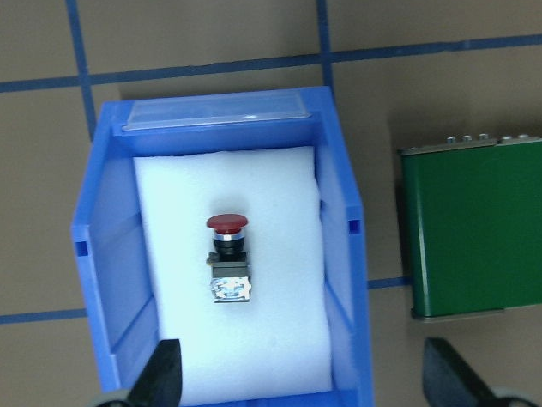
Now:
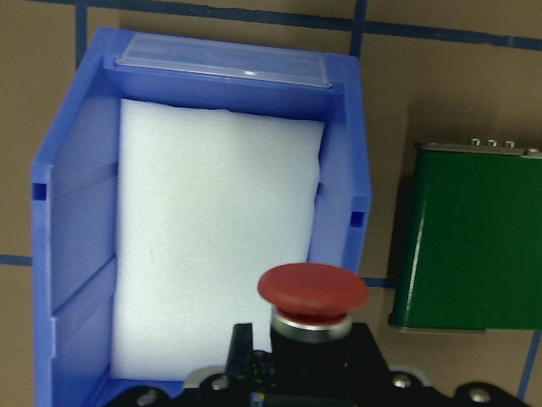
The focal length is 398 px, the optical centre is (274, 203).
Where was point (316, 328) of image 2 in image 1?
moved
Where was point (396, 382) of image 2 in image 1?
on the gripper
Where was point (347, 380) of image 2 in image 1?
on the gripper
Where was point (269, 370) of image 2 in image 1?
on the gripper
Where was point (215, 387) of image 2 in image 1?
on the gripper
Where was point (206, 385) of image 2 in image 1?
on the gripper
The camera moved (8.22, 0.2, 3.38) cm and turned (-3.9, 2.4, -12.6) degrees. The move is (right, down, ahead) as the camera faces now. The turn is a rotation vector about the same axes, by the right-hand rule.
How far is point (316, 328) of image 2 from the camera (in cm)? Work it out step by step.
Match in image 1: it moved, so can't triangulate
Depth ≈ 13.5 cm
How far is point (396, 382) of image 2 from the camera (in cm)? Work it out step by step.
Match in image 1: it moves with the camera, so can't triangulate
Depth ≈ 11.0 cm
